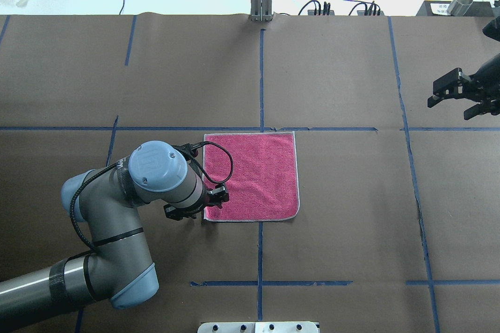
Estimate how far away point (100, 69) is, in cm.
96.6
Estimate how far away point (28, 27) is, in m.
1.020
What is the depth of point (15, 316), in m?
0.461
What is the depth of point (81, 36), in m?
1.005
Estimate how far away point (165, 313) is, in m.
0.732
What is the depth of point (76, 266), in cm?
49.0
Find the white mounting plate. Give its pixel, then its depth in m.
(287, 329), 0.710 m
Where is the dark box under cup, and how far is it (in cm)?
(451, 8), 109.0 cm
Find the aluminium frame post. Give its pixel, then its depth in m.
(261, 10), 0.992 m
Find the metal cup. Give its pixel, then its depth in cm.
(456, 8), 107.9 cm
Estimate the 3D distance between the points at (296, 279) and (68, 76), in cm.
84.9
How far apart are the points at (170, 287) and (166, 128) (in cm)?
41.4
